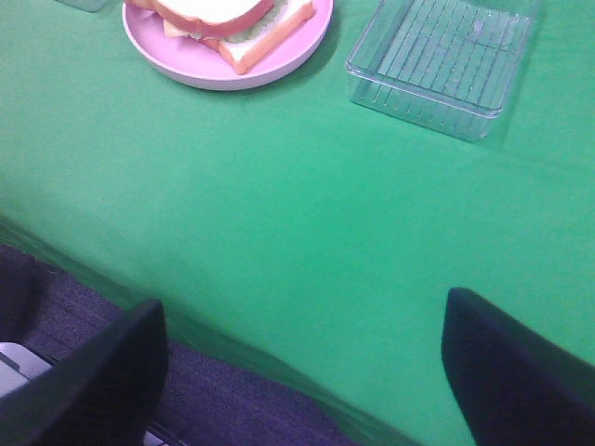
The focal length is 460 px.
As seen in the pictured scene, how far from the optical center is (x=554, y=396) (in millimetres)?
73

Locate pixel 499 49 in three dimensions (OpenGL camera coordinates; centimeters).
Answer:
(19.5, 15.2, -45.4)

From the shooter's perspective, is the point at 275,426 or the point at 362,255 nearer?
the point at 362,255

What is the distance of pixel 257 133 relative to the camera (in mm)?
419

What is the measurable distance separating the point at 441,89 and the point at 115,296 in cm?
34.2

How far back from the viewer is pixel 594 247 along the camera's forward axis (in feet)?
1.18

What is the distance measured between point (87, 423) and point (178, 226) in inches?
12.11

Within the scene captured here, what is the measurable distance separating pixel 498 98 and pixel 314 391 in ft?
0.93

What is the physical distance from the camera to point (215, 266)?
0.36m

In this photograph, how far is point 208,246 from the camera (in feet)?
1.22

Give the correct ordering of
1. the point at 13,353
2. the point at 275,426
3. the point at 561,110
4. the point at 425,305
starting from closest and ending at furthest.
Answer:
the point at 425,305
the point at 561,110
the point at 13,353
the point at 275,426

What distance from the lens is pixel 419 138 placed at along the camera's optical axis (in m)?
0.41

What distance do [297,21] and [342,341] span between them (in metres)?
0.32

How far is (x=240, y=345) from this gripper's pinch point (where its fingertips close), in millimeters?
238

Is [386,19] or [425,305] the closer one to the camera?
[425,305]

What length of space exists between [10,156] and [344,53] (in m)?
0.32

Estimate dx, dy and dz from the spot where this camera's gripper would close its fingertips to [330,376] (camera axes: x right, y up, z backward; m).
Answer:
(0.022, -0.087, -0.202)

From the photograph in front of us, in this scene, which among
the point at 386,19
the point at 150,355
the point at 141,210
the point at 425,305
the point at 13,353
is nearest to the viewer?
the point at 150,355

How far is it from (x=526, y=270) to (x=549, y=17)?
0.921 ft

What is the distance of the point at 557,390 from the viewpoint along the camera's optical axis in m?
0.07

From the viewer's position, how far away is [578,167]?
1.286 feet

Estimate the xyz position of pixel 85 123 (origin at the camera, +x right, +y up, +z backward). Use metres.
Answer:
(-0.195, 0.077, -0.432)

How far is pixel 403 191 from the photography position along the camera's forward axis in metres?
0.39

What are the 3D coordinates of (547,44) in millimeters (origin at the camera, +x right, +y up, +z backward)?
(242, 158, -456)

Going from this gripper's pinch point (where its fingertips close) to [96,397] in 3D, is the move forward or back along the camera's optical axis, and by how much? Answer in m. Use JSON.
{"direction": "back", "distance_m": 0.038}

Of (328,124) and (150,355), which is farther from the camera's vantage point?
(328,124)

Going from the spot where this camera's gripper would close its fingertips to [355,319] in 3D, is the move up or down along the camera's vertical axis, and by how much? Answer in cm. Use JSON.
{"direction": "down", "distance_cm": 5.1}
